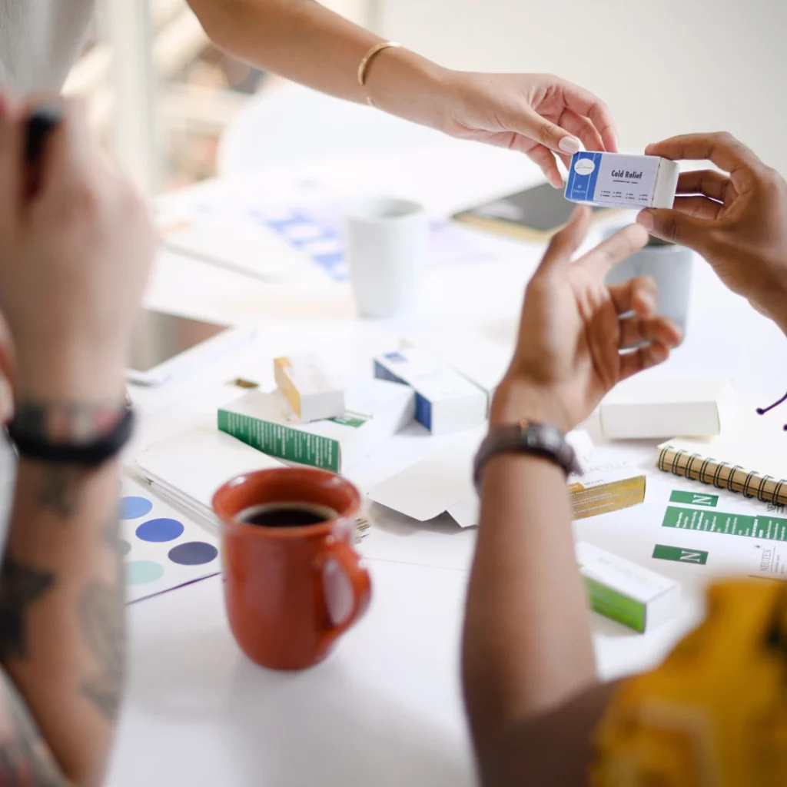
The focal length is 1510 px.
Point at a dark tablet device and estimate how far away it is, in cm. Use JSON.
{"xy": [526, 214], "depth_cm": 152.1}
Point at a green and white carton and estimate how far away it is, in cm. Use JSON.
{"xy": [327, 434], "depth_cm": 103.3}
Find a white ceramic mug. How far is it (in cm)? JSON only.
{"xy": [386, 254], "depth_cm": 126.9}
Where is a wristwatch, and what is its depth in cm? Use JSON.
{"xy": [71, 433], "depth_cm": 74.6}
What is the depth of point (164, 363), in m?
1.20
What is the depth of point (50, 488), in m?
0.75
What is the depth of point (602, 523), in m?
0.99
